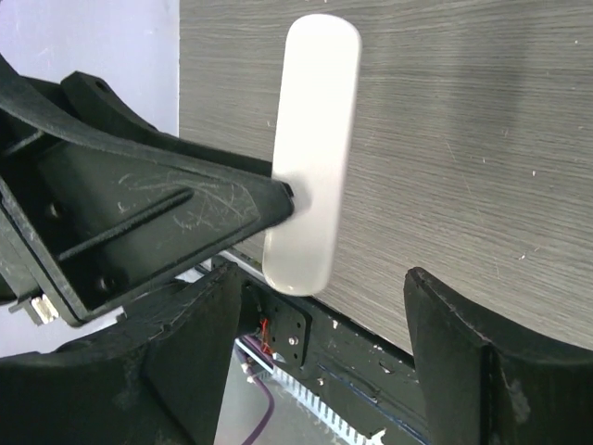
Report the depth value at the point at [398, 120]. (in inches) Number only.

12.5

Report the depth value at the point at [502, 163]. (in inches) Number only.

10.2

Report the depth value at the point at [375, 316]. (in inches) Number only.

14.3

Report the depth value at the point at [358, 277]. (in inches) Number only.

14.8

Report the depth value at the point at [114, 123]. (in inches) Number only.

7.4

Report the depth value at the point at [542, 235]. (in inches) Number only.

9.6

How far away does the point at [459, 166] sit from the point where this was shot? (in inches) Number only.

11.1

